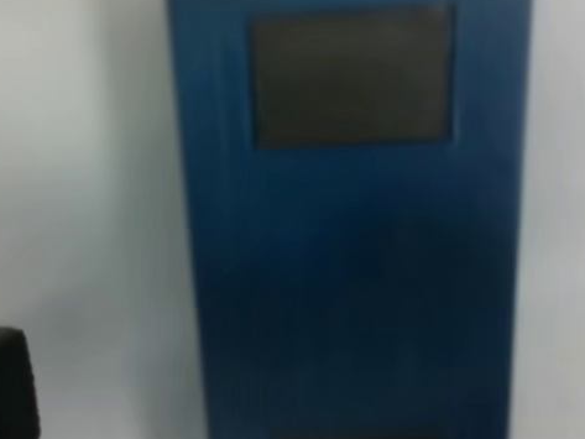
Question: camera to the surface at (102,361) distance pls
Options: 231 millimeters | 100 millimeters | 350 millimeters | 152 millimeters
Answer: 152 millimeters

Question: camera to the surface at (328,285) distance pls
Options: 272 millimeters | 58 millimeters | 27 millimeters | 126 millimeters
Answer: 126 millimeters

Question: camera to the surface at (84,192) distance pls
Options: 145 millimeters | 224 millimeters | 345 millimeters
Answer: 145 millimeters

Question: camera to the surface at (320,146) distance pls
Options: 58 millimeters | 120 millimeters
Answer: 120 millimeters

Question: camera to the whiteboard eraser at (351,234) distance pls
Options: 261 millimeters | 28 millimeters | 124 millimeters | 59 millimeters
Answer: 124 millimeters

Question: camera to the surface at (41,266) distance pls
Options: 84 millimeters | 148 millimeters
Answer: 148 millimeters

